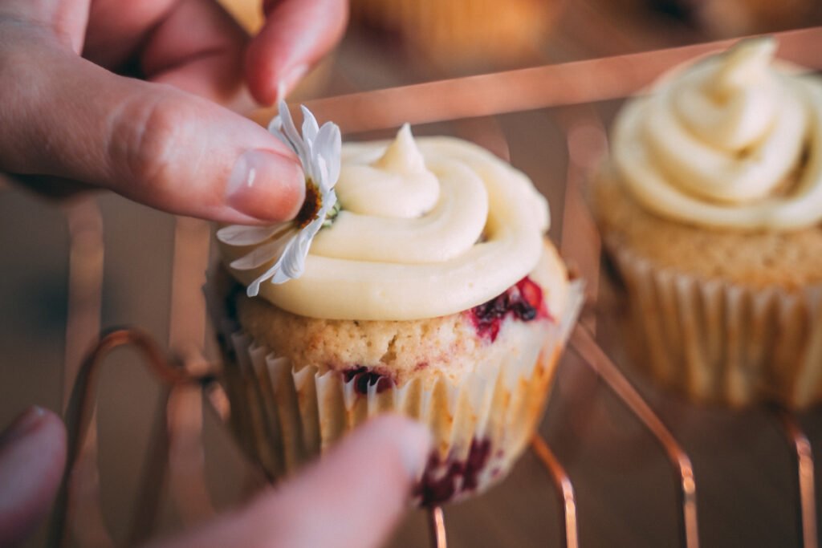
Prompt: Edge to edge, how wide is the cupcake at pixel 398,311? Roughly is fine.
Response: Roughly 3 inches.

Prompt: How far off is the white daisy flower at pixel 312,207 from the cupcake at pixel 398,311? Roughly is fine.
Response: About 1 inch, straight-line.

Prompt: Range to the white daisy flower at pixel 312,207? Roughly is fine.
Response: It's about 8 inches away.

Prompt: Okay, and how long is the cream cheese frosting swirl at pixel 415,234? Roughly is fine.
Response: I'd say 2 inches.

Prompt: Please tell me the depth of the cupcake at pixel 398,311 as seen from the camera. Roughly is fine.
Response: Approximately 8 inches.

